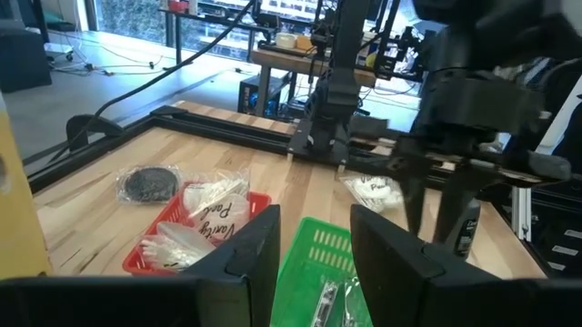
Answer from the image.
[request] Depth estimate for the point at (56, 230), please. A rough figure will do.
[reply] Around 35 centimetres.
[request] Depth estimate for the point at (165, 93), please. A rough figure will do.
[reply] Around 325 centimetres.
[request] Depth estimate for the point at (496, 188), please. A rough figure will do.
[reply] Around 58 centimetres.
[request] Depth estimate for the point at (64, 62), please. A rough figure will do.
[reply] Around 362 centimetres.
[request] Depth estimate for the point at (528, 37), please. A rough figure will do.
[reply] Around 22 centimetres.
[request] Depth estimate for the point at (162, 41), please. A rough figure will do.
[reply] Around 456 centimetres.
